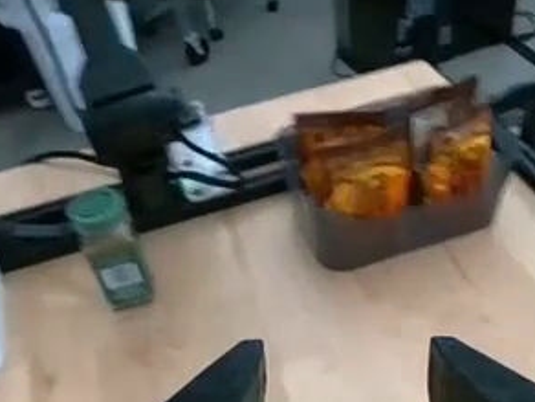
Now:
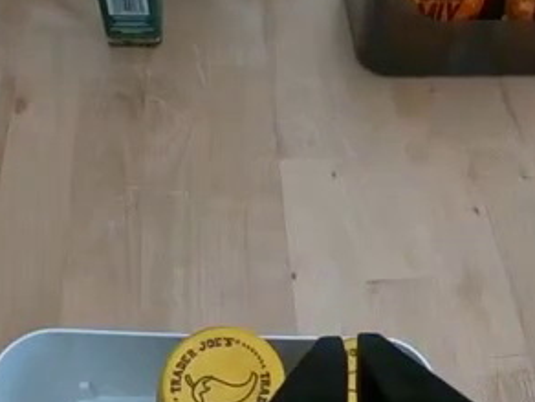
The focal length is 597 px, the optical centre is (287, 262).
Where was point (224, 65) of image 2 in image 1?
[211, 300]
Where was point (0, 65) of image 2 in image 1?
[28, 353]
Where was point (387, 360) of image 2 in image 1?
on the gripper
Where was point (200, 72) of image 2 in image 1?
[193, 312]
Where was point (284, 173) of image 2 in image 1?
[284, 380]
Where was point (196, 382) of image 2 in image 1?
out of view
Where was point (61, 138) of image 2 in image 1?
out of view
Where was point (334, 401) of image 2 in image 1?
on the gripper
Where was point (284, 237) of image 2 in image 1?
out of view
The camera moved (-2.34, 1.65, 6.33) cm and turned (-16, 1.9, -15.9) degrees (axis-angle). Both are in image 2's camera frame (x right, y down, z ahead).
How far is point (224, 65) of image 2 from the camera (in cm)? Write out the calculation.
Same point in image 1: (211, 300)
Lens distortion: small
Corrected for the turn = (211, 300) rotated by (16, -1.9, 15.9) degrees = (204, 107)
Shift in y = 107 - 65 = 42 px
Pixels from centre = 107 - 262 = -155 px
Depth = (focal length * move down - pixels from centre * move ahead) / shift = (597 * 1.65 - (-155) * 6.33) / 42 = (985.05 - (-981.15)) / 42 = 1966.2 / 42 = 46.8 cm
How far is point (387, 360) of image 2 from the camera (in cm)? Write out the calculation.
Same point in image 1: it moves with the camera, so can't triangulate
Estimated depth ≈ 9.4 cm
